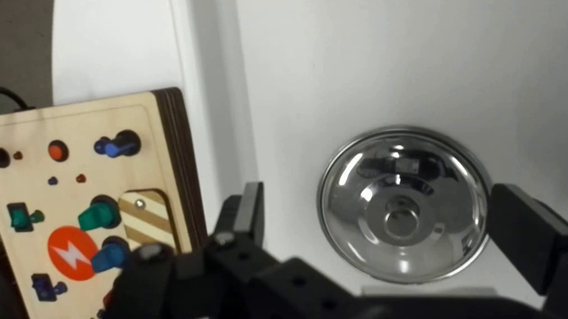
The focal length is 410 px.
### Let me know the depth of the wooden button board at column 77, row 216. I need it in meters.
Around 0.276 meters.

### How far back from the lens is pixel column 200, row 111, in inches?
Around 8.9 inches.

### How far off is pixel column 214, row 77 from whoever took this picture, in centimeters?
Around 23.1 centimeters.

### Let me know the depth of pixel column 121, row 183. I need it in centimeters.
Around 25.7 centimeters.

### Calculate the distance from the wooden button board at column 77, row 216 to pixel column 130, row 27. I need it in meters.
Around 0.127 meters.

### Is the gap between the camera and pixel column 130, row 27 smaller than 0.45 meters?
Yes.

